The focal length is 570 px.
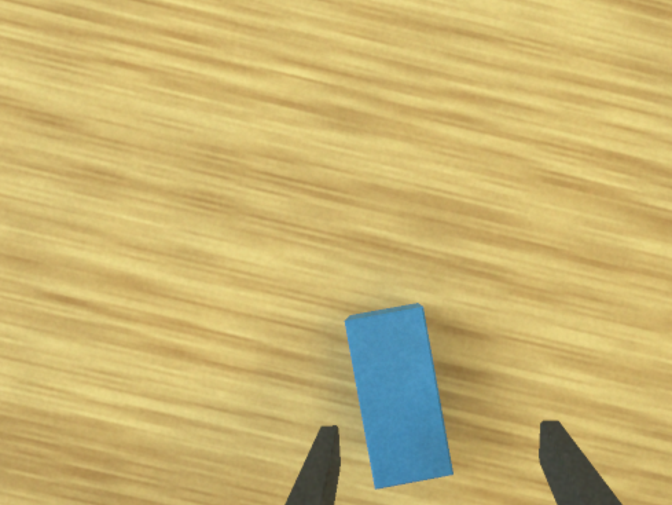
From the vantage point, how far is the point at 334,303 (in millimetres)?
247

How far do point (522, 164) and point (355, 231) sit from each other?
0.08 m

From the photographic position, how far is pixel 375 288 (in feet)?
0.81

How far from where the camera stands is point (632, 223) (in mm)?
238

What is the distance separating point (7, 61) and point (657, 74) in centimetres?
28.1

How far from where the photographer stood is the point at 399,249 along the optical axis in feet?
0.81

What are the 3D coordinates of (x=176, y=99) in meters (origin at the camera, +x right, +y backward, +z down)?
(-0.068, -0.258, -0.065)

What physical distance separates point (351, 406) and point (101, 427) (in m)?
0.11

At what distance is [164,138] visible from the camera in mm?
257

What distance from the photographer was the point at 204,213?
0.25 meters

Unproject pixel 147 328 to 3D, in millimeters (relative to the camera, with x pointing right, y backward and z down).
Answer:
(-80, -254, 33)

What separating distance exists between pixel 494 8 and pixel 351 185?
0.10 meters

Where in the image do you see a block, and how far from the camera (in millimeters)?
(399, 395), 207 millimeters

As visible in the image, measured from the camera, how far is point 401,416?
0.21 m

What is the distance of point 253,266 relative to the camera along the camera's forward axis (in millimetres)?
251
